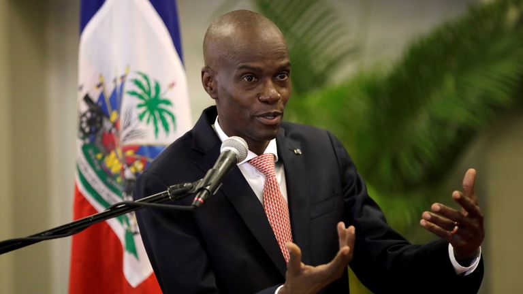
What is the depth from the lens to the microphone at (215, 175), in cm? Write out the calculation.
Opposite edges: (239, 136), (196, 207)
Real size parallel to the image plane ≈ 22.5 cm
Size in pixels = √((239 − 196)² + (207 − 136)²) = 83 px
Focal length ≈ 1450 px
Depth = focal length × real size ÷ size in pixels = 1450 × 22.5 ÷ 83 = 393.1 cm
